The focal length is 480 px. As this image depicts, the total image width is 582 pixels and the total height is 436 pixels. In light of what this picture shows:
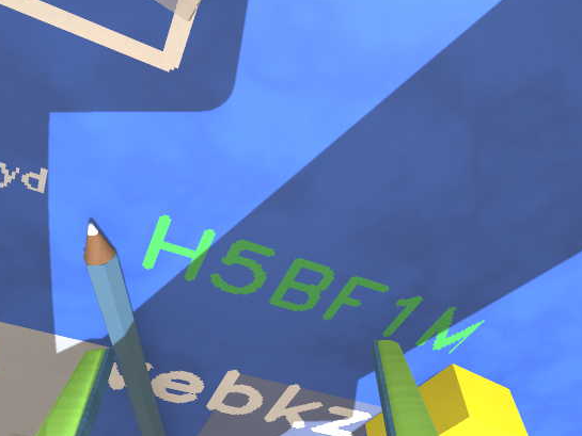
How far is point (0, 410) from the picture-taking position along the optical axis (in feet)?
0.507

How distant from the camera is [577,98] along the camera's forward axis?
0.089m

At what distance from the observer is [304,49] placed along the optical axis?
0.272ft

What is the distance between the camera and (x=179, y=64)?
0.277 feet

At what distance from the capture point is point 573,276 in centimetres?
11.9

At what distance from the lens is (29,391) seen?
0.148 meters

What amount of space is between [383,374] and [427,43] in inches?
3.10

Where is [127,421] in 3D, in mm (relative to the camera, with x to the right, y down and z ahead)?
(-53, 67, 160)

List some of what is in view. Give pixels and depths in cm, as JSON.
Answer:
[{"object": "pencil", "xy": [129, 354], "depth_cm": 12.6}, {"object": "block", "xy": [460, 422], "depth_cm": 13.1}]

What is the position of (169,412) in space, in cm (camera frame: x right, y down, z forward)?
(-3.9, 6.2, 15.6)

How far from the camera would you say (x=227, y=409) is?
156mm

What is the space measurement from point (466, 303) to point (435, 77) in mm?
65

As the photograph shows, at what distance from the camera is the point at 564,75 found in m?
0.086
